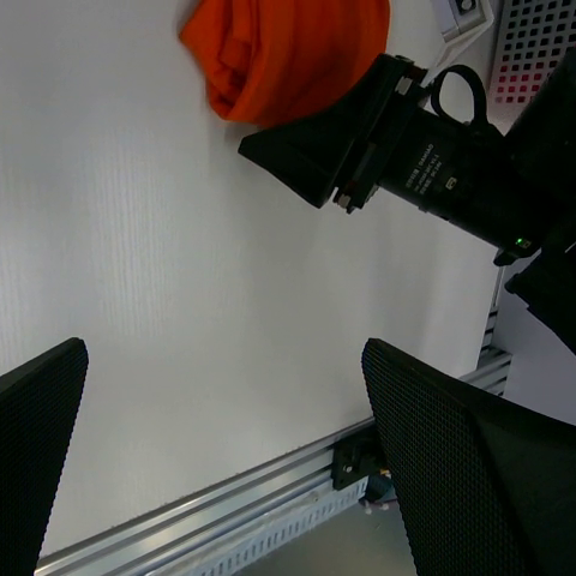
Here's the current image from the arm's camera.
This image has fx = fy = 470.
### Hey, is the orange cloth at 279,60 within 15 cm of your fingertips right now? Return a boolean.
False

